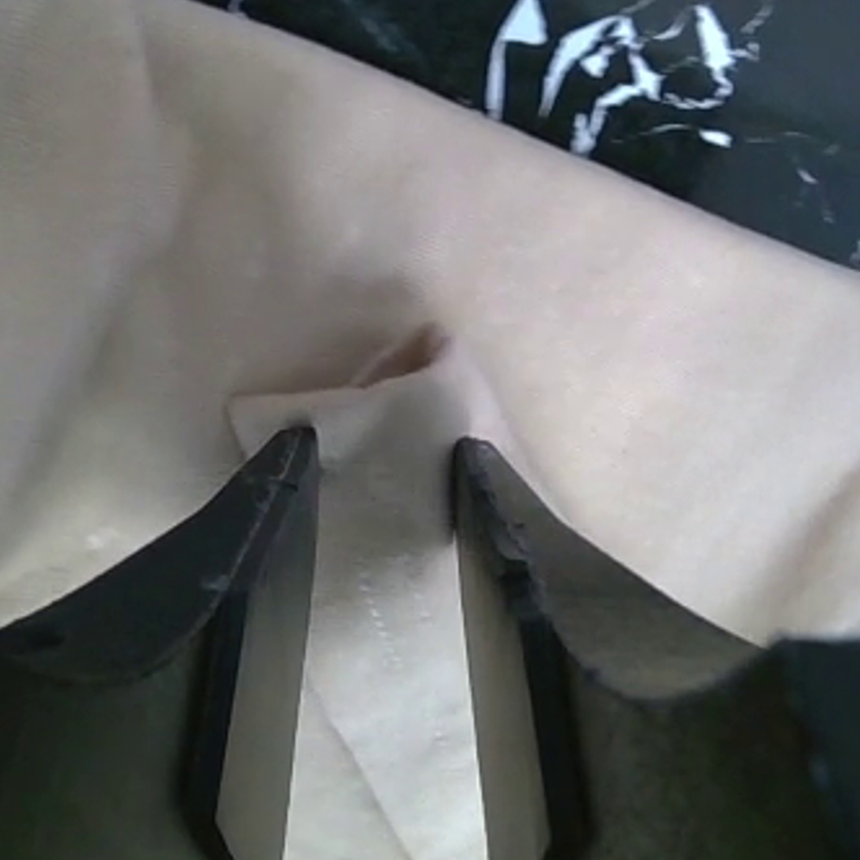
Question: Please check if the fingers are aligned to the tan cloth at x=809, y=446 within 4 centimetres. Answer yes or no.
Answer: no

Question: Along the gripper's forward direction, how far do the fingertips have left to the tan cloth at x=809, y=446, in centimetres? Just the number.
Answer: 3.4

